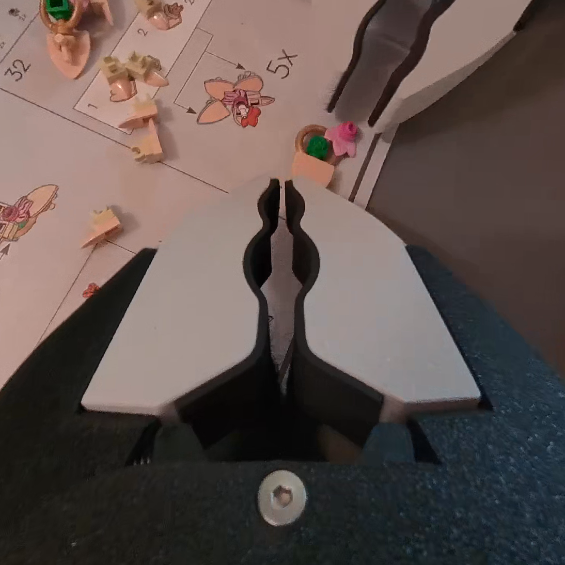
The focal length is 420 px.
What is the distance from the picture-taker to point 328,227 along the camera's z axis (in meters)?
0.101

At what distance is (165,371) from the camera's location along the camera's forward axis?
7.3 cm

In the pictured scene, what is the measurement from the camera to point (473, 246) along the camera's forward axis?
0.563 feet

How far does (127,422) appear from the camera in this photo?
6.7 centimetres

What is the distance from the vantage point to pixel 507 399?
0.223ft

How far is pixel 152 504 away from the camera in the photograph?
5.5 centimetres

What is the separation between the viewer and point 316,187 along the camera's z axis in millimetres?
115

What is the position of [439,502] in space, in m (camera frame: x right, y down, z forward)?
(0.018, 0.025, 0.055)

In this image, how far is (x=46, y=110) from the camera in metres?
0.151

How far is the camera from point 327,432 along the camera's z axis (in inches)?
6.20

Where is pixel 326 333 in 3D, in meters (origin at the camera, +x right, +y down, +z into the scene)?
(0.008, 0.008, 0.078)

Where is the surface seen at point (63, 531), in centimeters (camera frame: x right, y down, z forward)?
(-2.5, 2.7, 5.3)
